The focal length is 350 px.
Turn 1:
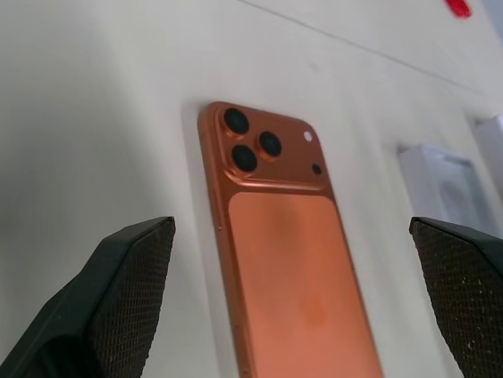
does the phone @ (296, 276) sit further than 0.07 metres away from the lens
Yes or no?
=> yes
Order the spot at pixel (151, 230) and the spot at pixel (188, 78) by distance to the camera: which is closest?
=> the spot at pixel (151, 230)
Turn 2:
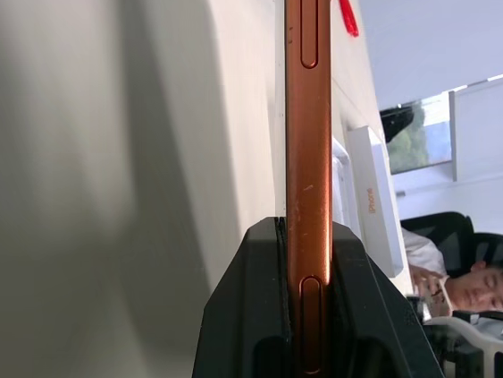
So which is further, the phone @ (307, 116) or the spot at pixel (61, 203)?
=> the spot at pixel (61, 203)
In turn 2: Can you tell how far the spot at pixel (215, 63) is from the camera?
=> 0.178 metres
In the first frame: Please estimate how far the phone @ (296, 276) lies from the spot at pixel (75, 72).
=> 0.127 metres
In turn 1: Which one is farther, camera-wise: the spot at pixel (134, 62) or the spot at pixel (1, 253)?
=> the spot at pixel (134, 62)
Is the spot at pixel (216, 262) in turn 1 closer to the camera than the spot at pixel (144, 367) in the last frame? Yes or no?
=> no
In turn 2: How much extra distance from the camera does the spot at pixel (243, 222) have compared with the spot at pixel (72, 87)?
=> 0.070 metres
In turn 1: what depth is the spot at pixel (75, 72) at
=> 0.143 metres
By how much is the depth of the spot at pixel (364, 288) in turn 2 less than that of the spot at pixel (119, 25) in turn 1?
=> 0.101 metres
